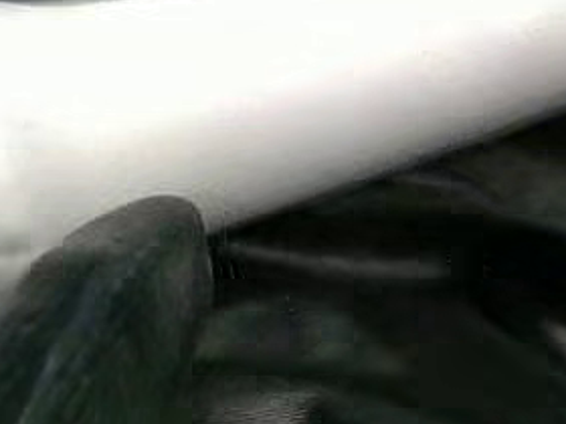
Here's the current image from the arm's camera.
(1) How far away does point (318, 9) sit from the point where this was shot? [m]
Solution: Around 0.12 m.
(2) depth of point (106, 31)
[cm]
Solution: It's about 10 cm away.
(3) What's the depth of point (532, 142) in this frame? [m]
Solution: Around 0.15 m.
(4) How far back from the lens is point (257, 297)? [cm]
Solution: Depth: 12 cm.
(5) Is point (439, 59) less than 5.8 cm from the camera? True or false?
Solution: False
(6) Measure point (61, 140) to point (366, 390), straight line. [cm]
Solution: Looks like 5 cm.
